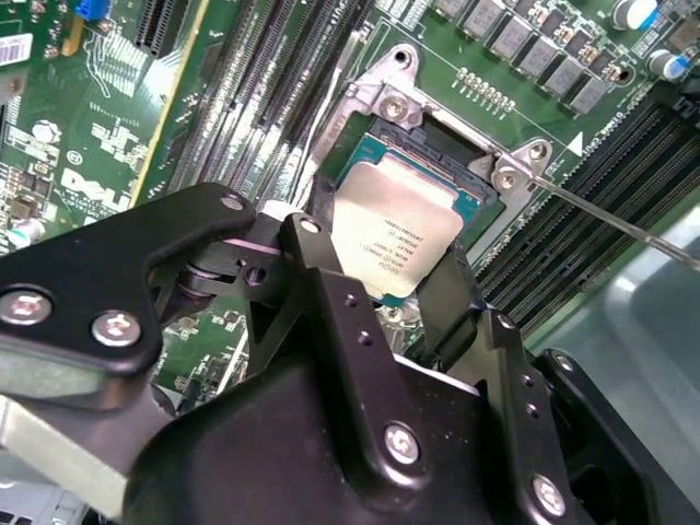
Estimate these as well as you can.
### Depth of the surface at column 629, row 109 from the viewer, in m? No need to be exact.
Approx. 0.14 meters

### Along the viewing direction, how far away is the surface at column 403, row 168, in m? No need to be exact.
Approx. 0.14 meters

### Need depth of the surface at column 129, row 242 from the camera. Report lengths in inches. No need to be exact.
Approx. 3 inches

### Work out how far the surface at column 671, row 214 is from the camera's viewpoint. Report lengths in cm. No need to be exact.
Approx. 16 centimeters

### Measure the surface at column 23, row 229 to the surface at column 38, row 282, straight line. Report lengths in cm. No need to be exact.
Approx. 13 centimeters

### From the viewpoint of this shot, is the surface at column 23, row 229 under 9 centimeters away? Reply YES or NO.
NO

